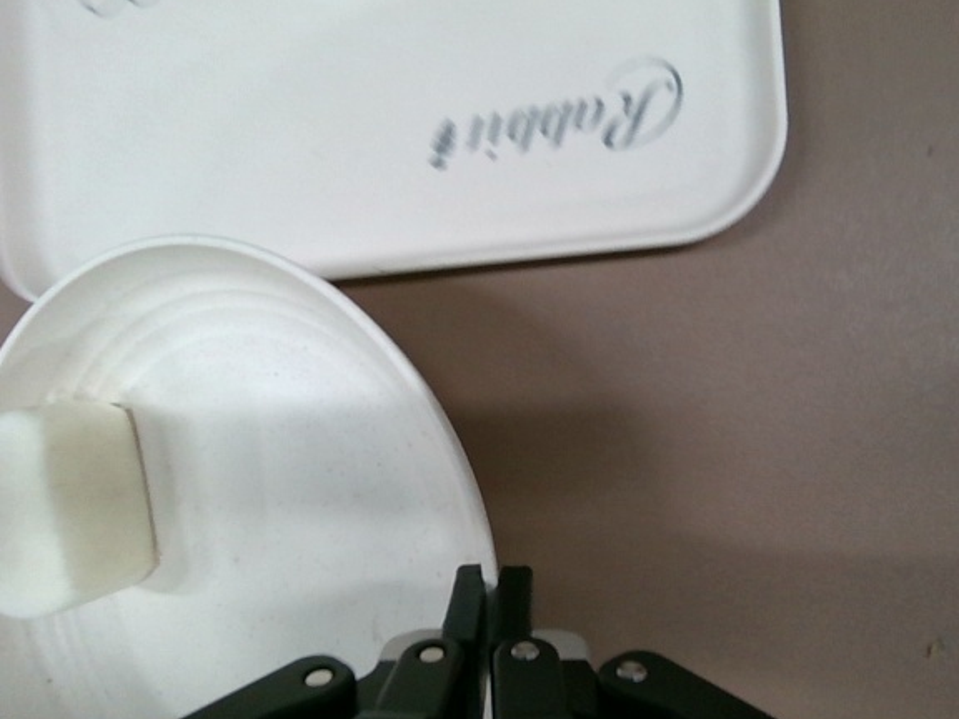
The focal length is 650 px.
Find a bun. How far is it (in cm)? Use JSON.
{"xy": [69, 508], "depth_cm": 18.7}
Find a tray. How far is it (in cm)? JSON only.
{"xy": [333, 115], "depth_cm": 23.4}
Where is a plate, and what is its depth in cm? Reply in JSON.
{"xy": [300, 465], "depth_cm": 19.3}
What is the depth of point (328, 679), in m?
0.108
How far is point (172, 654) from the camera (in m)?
0.209
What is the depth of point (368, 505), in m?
0.188
